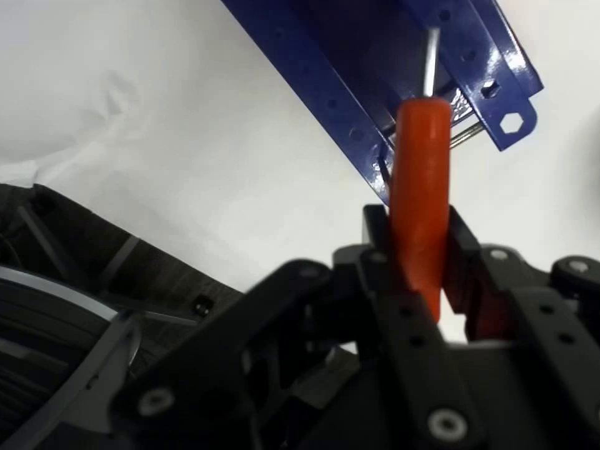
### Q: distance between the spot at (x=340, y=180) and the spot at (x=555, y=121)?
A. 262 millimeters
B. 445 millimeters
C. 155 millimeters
C

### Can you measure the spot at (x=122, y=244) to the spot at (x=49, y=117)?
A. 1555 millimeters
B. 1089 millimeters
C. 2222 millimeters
B

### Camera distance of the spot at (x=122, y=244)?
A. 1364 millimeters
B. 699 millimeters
A

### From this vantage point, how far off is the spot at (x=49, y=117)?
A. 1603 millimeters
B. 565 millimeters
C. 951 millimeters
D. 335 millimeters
D

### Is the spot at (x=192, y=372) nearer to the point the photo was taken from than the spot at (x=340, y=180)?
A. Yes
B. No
A

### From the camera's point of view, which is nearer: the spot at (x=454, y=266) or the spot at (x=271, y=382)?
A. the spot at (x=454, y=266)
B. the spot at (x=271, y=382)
B

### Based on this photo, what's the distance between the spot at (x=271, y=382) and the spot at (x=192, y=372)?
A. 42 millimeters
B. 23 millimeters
B

